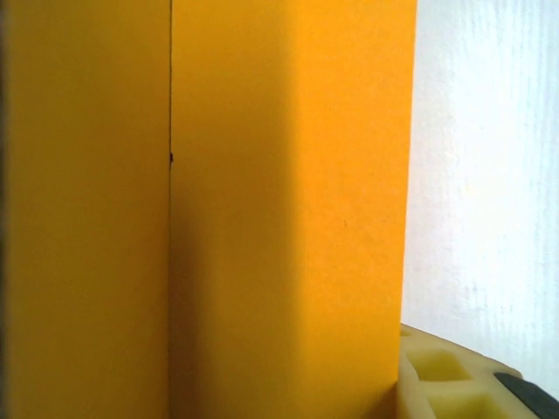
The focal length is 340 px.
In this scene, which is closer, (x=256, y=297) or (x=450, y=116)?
(x=256, y=297)

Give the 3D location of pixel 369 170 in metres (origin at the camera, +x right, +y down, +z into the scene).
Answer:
(0.017, -0.007, 0.062)

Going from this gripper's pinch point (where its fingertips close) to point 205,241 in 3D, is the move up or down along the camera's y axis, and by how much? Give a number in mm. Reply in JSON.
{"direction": "up", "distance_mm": 29}

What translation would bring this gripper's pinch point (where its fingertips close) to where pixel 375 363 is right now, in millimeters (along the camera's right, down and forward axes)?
(16, -7, -31)

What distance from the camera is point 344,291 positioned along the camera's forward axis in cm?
6.2

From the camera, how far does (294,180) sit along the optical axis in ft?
0.20

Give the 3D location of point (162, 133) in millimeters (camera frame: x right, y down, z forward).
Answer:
(-20, -14, 61)

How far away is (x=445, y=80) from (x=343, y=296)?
0.479ft

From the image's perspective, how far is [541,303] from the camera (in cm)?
16.5

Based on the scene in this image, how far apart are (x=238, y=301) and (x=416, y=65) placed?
154 mm

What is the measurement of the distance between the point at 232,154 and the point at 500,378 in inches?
2.46

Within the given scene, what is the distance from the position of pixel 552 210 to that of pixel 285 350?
166mm

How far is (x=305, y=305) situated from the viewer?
62 mm

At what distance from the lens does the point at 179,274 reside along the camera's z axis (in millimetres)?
63

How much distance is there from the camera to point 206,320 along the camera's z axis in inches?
2.49

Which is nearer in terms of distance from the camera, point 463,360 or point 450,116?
point 463,360

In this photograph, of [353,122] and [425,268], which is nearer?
[353,122]

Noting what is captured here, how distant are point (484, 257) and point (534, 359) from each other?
0.183ft

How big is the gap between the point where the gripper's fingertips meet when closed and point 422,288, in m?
0.11

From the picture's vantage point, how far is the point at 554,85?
6.24 inches

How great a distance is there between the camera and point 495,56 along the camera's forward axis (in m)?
0.16

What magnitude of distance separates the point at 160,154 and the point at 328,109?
0.101 ft

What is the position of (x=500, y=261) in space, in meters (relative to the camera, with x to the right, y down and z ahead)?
(0.110, 0.025, 0.166)

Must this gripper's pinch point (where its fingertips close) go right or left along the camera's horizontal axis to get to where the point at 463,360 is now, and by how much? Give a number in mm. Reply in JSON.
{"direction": "right", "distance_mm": 35}

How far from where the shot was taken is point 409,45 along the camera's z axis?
0.06 m
